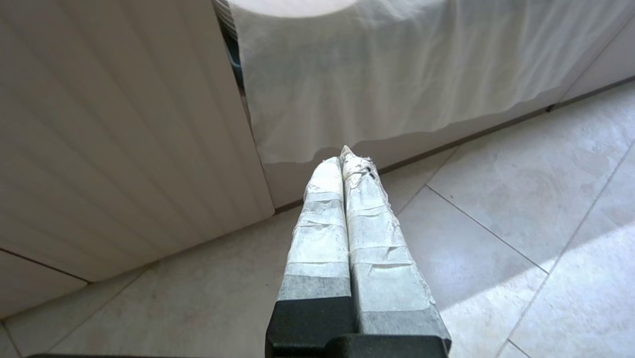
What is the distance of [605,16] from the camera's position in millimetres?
667

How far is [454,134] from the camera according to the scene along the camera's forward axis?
0.86 m

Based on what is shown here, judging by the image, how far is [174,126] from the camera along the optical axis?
17.84 inches

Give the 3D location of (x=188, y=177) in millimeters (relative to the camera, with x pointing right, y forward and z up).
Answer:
(-216, 556, 3)

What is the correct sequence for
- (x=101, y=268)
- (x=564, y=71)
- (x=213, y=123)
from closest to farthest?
(x=213, y=123) < (x=101, y=268) < (x=564, y=71)

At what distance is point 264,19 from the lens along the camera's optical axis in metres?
0.45

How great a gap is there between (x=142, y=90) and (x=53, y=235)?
13.40 inches

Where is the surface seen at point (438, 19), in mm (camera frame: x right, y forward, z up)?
(189, 526, 250)

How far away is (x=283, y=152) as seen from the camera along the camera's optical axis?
2.022ft

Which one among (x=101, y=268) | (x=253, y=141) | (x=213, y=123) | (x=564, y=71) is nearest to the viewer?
(x=213, y=123)

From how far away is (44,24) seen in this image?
292mm

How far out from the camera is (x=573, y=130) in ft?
3.20

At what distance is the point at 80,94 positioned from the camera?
1.179 ft

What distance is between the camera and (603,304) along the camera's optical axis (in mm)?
723

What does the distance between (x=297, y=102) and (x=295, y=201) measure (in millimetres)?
341

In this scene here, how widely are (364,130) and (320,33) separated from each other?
235 mm

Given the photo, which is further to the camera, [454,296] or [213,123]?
[454,296]

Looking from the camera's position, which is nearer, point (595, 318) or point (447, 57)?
point (447, 57)

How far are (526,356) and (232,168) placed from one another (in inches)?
27.42

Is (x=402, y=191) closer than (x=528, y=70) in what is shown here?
No

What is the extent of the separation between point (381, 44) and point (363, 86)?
0.243ft

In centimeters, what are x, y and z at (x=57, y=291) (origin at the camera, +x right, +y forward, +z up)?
(-55.3, 69.4, -23.9)

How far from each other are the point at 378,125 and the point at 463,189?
1.211 feet
